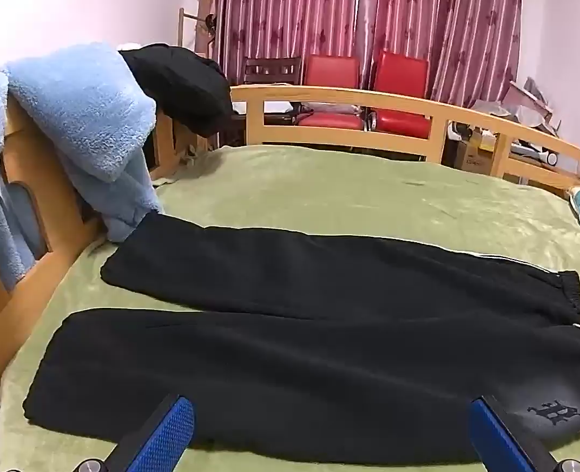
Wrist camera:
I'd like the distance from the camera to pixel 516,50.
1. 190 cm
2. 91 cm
1
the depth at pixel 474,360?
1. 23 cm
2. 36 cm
2
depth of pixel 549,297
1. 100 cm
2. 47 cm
2
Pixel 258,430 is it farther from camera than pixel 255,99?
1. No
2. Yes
1
